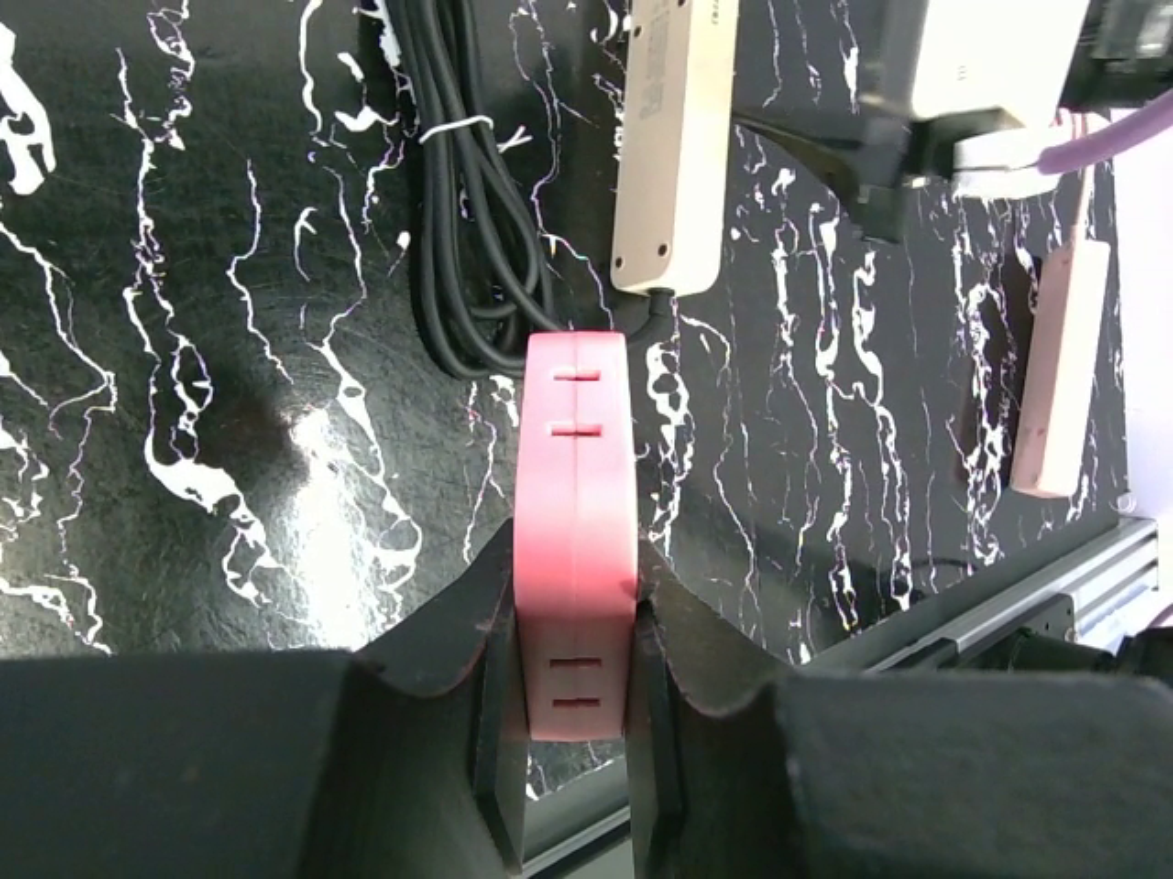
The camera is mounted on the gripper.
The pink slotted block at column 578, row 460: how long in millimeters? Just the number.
68
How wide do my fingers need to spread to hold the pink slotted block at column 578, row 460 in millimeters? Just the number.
18
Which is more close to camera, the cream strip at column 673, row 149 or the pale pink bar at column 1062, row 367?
cream strip
